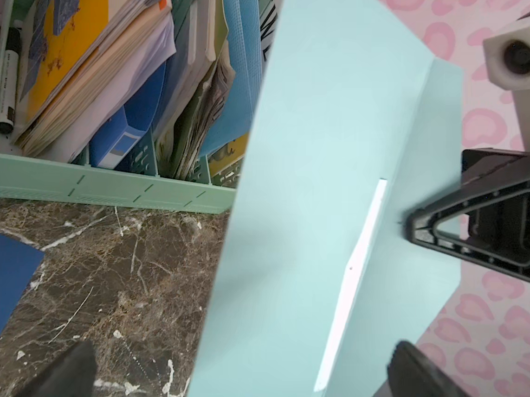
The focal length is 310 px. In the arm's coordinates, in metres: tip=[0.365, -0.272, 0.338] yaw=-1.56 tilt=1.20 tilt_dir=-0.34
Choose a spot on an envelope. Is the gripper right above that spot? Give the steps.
Envelope: pixel (289, 216)
Where the gripper would land: (17, 391)
Offset right in the picture ~ 0.013 m
Offset up in the picture ~ 0.045 m
Picture right, in the arm's axes = (cos(yaw), sin(yaw)) = (cos(-1.56), sin(-1.56)) = (0.011, -1.000)
Picture up, in the arm's axes = (-sin(yaw), cos(yaw)) = (1.000, 0.011)
Move = offset right * picture right + offset up * picture up = 0.013 * (0.011, -1.000) + 0.045 * (1.000, 0.011) = (0.045, -0.013) m
Goal = tip + move = (0.365, -0.272) + (0.045, -0.013) = (0.410, -0.285) m
Distance to move = sqrt(0.045**2 + (-0.013)**2) = 0.047 m
Lined up (within 0.02 m)? 0.047 >= 0.02, so no
